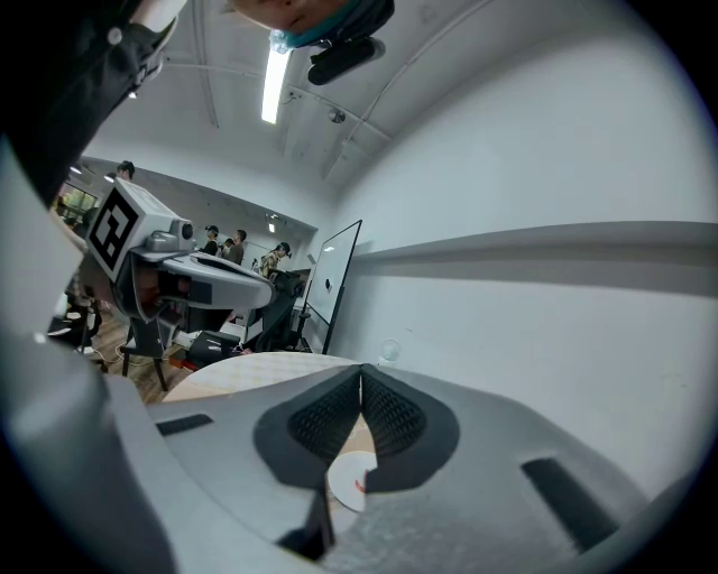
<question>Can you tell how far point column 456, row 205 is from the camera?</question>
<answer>0.732 m</answer>
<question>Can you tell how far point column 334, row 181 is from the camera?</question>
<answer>3.047 m</answer>
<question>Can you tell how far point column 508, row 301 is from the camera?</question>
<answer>0.554 m</answer>
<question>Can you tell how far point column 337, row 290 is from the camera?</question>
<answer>1.332 m</answer>
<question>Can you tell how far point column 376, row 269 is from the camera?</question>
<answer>1.541 m</answer>
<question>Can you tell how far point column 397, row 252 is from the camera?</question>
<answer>1.182 m</answer>
